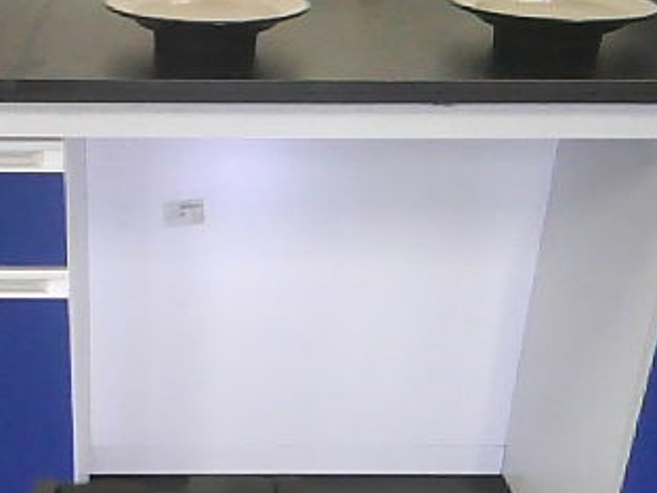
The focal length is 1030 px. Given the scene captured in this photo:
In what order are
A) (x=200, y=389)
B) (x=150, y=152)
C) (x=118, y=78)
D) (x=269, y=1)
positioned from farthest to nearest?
(x=200, y=389) > (x=150, y=152) > (x=269, y=1) > (x=118, y=78)

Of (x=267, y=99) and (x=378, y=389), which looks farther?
(x=378, y=389)

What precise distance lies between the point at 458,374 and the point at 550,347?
0.550 ft

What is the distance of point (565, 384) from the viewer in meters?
1.495

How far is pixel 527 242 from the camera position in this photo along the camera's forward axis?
158.5 cm

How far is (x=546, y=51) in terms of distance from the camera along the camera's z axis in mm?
1189

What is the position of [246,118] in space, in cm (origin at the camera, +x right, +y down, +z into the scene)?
(-8.3, -13.0, 106.1)

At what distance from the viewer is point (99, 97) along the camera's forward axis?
1025mm

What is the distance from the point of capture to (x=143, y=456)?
1.621m

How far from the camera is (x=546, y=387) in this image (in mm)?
1553

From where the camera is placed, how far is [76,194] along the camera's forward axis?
1.216 m

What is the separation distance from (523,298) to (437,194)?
223 millimetres

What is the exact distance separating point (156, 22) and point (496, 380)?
867 mm

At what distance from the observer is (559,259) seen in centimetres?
151.4

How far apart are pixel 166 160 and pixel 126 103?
0.413m

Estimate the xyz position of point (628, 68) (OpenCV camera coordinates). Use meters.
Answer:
(0.307, -0.185, 1.160)

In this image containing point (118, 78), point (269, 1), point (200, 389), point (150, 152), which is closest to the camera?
point (118, 78)

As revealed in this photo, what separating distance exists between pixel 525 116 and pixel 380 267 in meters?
0.498

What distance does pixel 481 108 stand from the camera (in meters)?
1.097

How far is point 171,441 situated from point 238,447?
0.108 m

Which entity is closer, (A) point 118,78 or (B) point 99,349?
(A) point 118,78

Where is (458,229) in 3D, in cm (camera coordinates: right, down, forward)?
(18.5, -2.3, 156.0)
